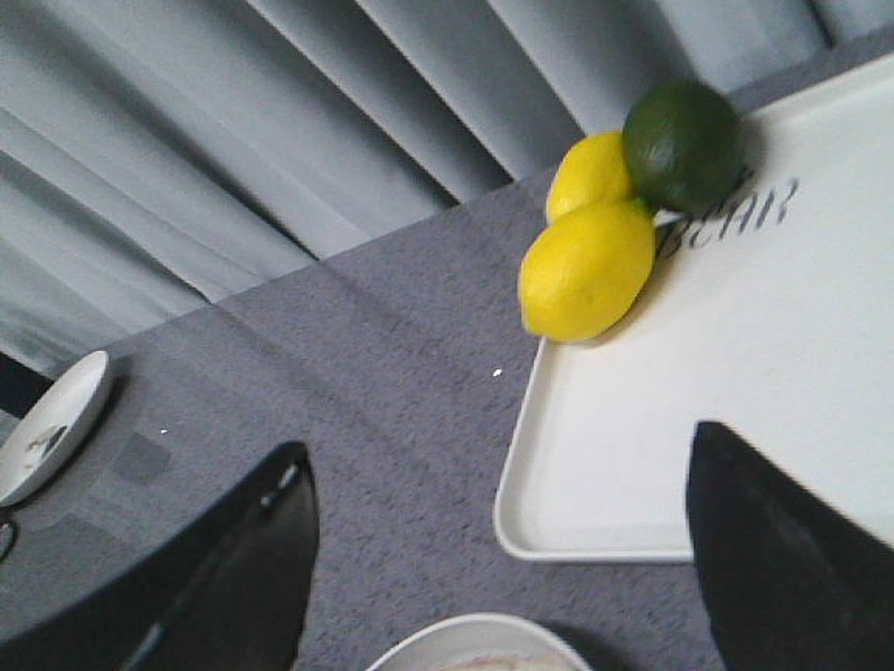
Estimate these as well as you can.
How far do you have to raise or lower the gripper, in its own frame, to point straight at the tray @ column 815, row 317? down by 6.7 cm
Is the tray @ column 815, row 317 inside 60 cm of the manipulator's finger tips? yes
